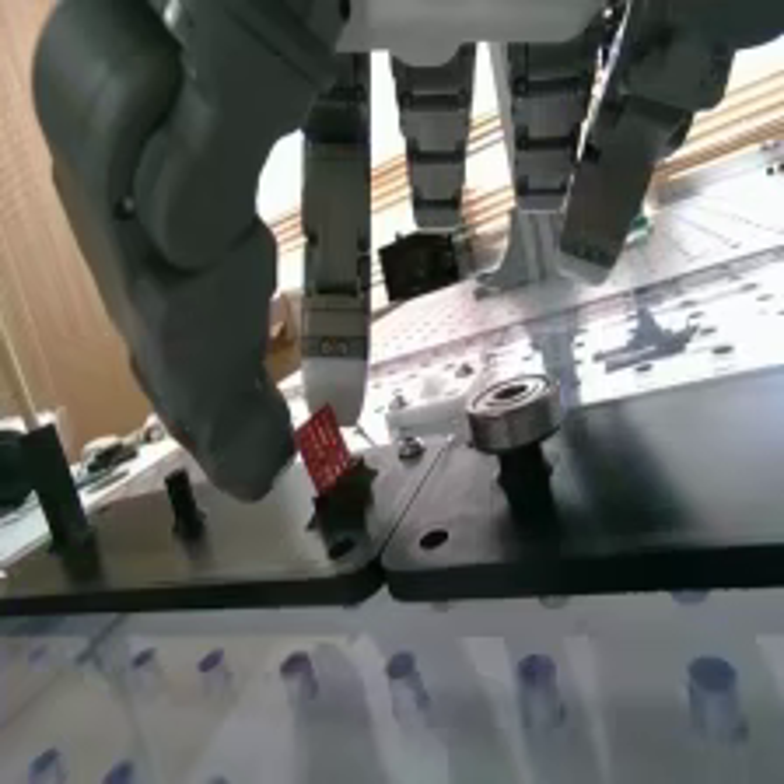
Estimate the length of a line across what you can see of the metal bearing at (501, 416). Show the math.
True size ~ 2.1 cm
Opposite edges: (469, 425), (558, 402)
Apparent size = sqrt((558 - 469)**2 + (425 - 402)**2) = 92 px
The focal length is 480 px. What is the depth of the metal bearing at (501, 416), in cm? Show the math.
Distance from the camera = focal length * true size / apparent size = 480 * 2.1 / 92 = 11.0 cm
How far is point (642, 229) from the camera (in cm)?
49.3
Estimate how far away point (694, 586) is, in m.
0.080
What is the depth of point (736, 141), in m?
2.398
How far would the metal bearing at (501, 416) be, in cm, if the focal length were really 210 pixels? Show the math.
Distance from the camera = focal length * true size / apparent size = 210 * 2.1 / 92 = 4.8 cm
